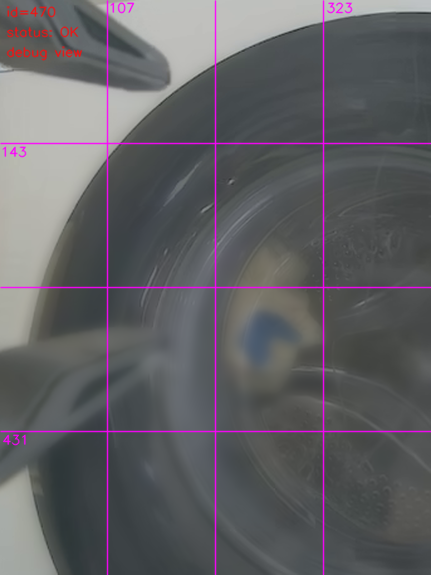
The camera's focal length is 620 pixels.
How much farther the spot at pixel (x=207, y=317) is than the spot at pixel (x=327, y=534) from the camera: 9.0 centimetres.
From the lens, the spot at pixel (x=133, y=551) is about 44.6 centimetres away.
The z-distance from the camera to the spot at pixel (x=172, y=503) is 45.9 centimetres.
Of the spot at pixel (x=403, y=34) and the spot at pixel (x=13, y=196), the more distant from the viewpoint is the spot at pixel (x=13, y=196).
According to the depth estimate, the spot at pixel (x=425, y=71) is 41.0 centimetres from the camera.
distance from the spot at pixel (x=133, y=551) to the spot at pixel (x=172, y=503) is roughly 3.9 centimetres
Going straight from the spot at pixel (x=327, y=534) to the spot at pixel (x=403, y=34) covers 35.0 centimetres.
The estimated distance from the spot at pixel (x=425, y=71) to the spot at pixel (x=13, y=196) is 40.3 centimetres.
